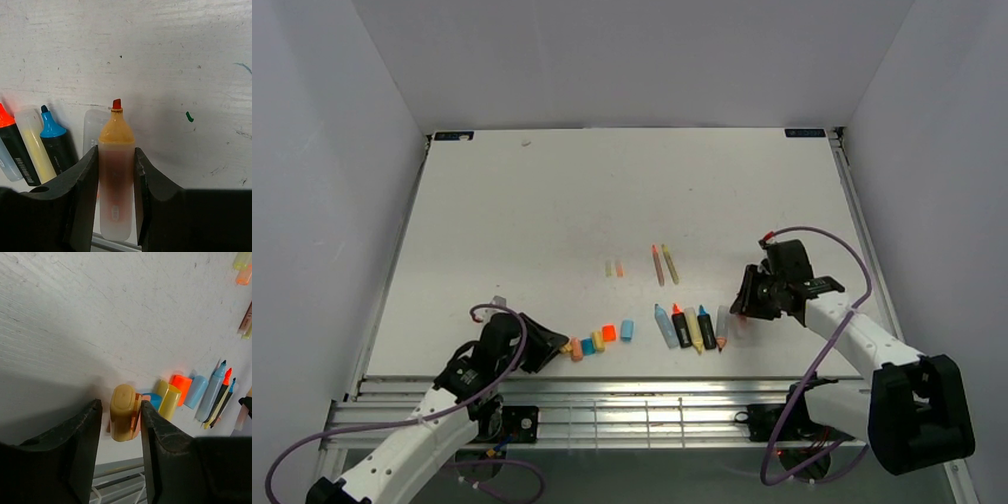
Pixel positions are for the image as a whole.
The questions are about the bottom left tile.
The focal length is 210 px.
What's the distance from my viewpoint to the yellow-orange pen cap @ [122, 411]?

14.5 cm.

